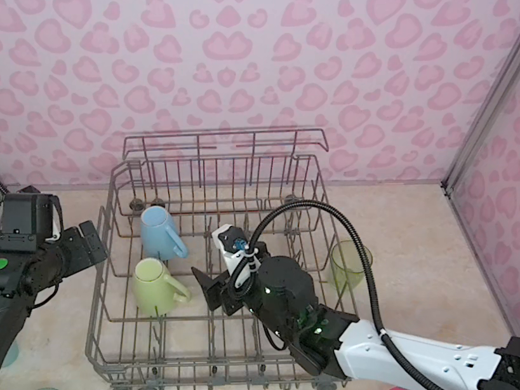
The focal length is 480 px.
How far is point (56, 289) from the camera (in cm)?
68.8
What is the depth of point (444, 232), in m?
1.133
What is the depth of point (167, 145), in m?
1.170
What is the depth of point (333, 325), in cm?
63.3
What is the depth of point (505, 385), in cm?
45.2
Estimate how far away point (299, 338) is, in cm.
63.0
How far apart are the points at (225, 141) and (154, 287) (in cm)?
44.6
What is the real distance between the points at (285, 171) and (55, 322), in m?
0.606
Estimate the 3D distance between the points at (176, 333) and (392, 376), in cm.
48.9
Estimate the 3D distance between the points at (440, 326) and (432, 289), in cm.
9.4
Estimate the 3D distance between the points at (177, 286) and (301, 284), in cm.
34.7
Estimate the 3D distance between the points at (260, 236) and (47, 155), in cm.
72.6
